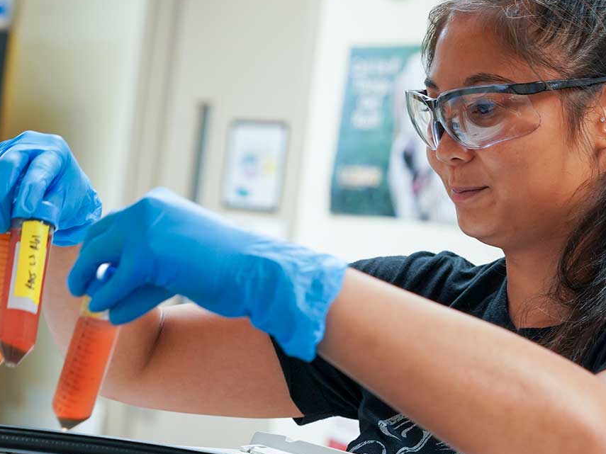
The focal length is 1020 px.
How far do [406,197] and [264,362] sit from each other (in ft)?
5.21

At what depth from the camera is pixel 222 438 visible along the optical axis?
3265mm

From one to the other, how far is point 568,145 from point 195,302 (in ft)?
1.59

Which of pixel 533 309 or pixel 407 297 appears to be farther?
pixel 533 309

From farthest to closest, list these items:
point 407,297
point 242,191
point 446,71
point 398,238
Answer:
point 242,191 → point 398,238 → point 446,71 → point 407,297

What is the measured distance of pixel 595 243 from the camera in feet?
3.75

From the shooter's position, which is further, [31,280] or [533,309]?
[533,309]

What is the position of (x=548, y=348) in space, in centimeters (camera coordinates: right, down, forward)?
(26, 13, 109)

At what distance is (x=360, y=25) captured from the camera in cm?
308

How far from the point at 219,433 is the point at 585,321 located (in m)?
2.35

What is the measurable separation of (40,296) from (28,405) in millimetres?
3358

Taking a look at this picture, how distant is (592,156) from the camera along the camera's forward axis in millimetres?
1148

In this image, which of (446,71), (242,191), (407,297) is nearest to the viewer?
(407,297)

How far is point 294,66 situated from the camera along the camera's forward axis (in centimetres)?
335

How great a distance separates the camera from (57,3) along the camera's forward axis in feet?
14.2

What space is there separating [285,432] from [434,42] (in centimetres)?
200

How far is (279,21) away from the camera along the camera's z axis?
3427mm

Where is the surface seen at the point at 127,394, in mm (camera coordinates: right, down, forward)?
(-231, 222, 1356)

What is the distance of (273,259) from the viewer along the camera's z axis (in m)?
0.82

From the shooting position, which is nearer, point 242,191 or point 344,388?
point 344,388

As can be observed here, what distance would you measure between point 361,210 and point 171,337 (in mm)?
1671

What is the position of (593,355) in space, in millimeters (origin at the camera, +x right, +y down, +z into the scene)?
(296, 132, 1031)

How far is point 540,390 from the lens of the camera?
0.76m
